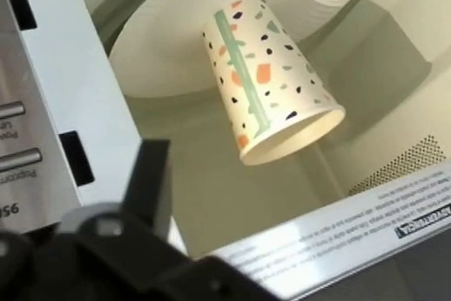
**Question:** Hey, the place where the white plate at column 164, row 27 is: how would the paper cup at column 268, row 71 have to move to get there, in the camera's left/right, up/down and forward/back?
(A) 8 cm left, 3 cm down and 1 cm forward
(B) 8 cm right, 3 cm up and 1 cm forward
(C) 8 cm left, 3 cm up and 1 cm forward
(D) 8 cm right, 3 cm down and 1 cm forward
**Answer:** C

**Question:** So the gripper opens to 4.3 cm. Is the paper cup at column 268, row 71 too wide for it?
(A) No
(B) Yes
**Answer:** B

